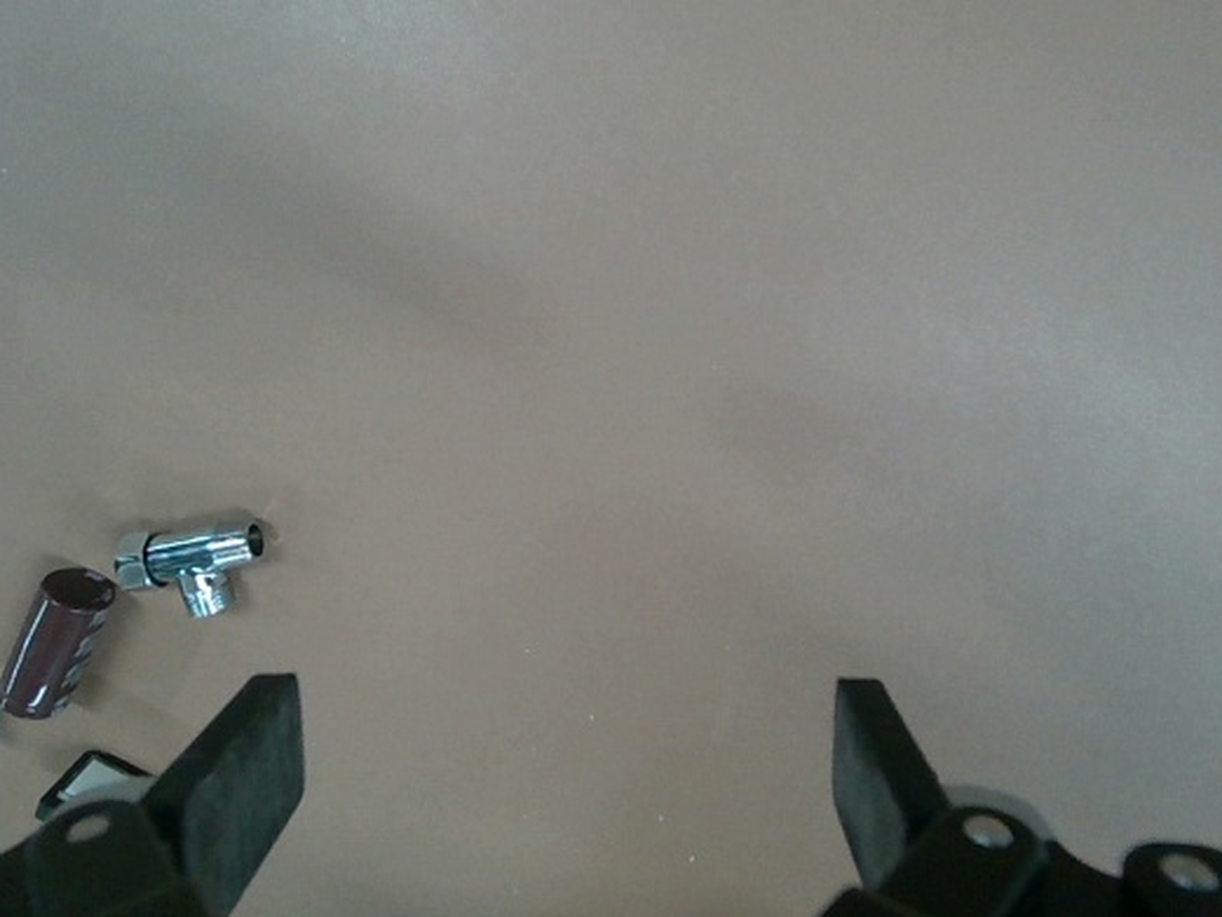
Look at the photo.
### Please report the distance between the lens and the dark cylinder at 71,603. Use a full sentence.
From where the picture was taken, the dark cylinder at 71,603 is about 15.2 inches away.

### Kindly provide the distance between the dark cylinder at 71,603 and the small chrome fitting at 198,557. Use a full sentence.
As the crow flies, the dark cylinder at 71,603 to the small chrome fitting at 198,557 is 2.4 inches.

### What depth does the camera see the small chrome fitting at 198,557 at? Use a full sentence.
Looking through the camera, the small chrome fitting at 198,557 is about 15.0 inches away.

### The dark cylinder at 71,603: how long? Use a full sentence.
At full length, the dark cylinder at 71,603 measures close to 2.6 inches.

